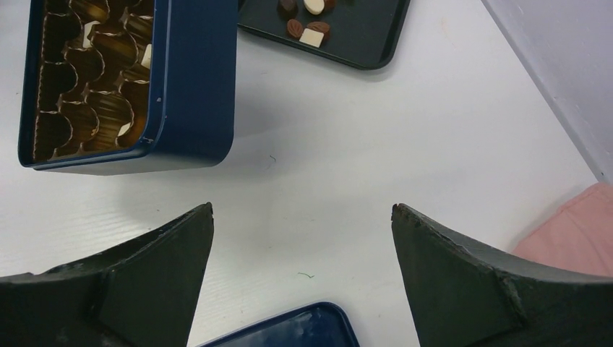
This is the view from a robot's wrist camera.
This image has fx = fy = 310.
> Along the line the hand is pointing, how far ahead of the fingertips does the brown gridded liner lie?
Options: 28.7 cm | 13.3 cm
13.3 cm
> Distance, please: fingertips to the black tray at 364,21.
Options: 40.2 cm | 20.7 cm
40.2 cm
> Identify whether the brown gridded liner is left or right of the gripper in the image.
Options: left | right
left
